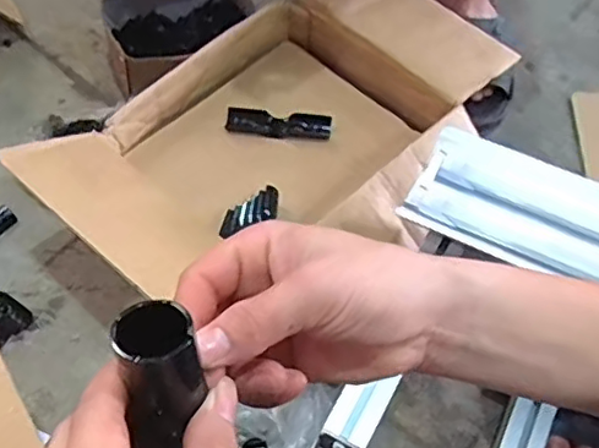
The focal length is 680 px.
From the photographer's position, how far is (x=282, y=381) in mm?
291

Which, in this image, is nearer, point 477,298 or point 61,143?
point 477,298

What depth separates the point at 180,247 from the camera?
0.691 m

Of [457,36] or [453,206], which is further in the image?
[457,36]

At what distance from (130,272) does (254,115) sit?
333mm

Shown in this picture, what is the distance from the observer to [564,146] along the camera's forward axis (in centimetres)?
100.2

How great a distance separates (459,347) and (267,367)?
9.0 centimetres

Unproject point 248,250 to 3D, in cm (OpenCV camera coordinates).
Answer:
(-2.4, 1.2, 31.1)

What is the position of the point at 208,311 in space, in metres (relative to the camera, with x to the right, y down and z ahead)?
(-0.040, 0.039, 0.298)

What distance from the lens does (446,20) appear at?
3.072 feet

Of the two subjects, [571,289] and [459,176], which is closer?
[571,289]

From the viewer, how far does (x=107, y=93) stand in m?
1.024

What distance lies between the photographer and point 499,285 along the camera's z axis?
0.315 meters

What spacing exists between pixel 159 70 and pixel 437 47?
1.174 ft

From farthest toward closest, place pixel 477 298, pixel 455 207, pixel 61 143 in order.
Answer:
pixel 61 143 → pixel 455 207 → pixel 477 298

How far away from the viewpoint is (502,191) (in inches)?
26.76

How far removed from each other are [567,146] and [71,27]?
0.776 m

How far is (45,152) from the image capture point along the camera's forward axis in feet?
2.348

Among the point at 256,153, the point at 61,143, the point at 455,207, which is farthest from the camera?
the point at 256,153

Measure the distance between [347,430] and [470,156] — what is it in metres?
0.296

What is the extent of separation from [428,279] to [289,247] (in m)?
0.062

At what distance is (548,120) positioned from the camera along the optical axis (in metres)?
1.022

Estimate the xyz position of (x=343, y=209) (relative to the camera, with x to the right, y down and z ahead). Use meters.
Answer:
(0.045, -0.013, 0.741)
